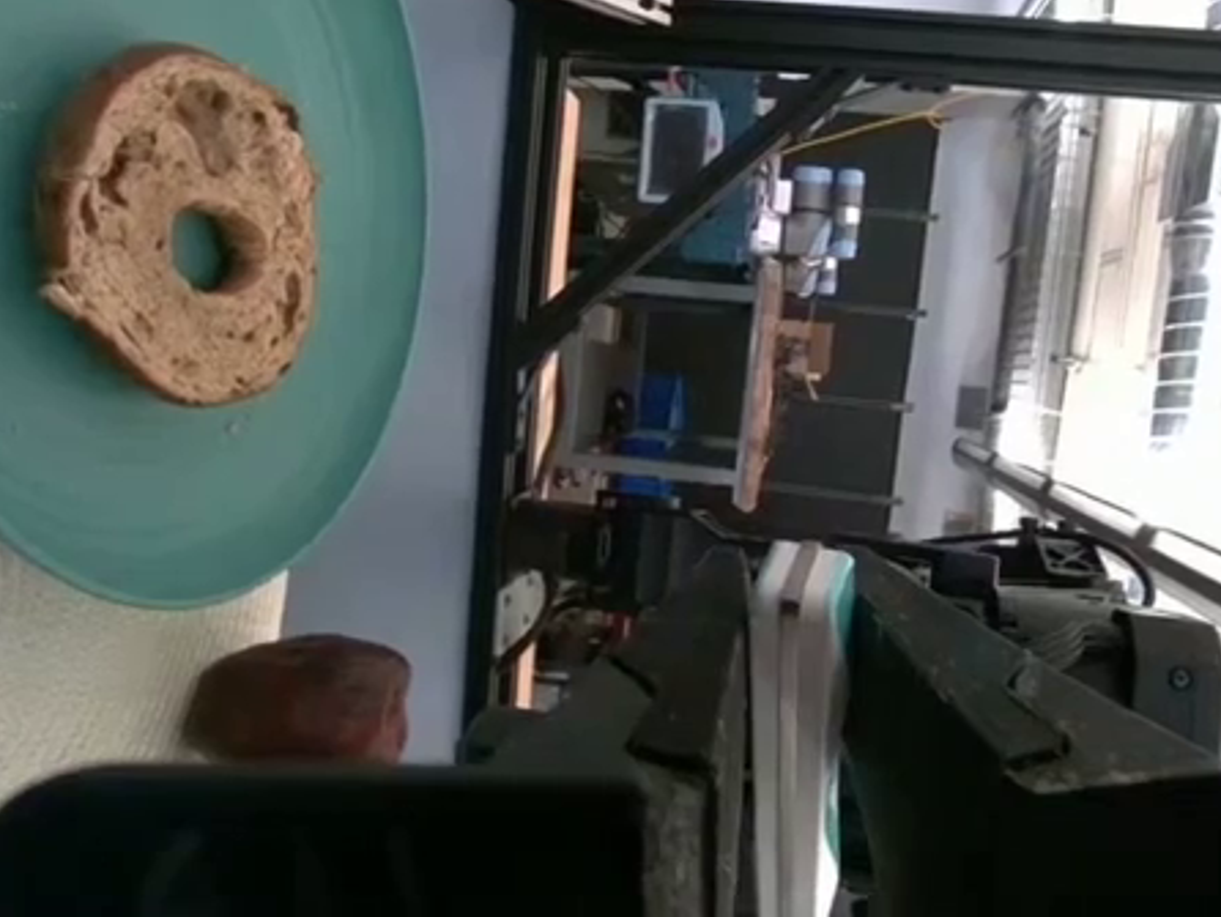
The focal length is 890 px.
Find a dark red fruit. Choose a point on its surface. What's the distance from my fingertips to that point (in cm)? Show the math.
Where the fingertips would meet: pixel (782, 580), depth: about 10.9 cm
Dark red fruit: pixel (297, 699), depth: about 30.7 cm
Forward = object depth - fingertip depth = 30.7 - 10.9 = 19.8 cm
Right of the fingertips: about -15.0 cm
Down from the fingertips: about 7.6 cm
Total distance = sqrt(forward^2 + right^2 + down^2) = sqrt(19.8^2 + (-15.0)^2 + 7.6^2) = 26.0 cm
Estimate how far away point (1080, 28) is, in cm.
54.6
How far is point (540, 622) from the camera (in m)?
0.664
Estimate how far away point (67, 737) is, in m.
0.262
